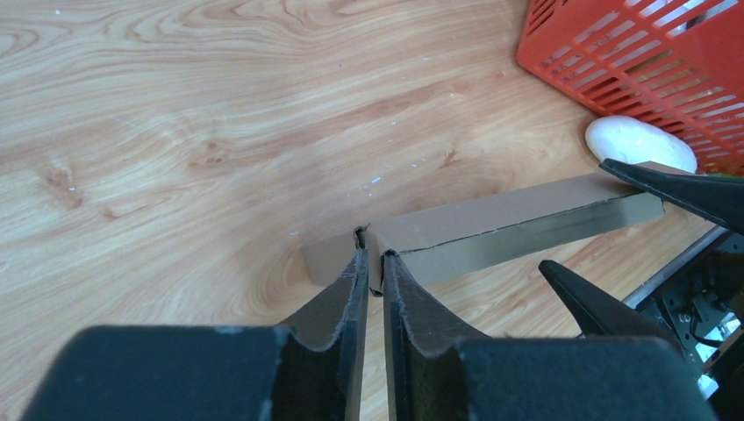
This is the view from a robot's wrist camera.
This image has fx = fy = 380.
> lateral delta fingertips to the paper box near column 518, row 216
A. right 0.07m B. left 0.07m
A
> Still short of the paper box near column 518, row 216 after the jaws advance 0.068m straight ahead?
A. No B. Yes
A
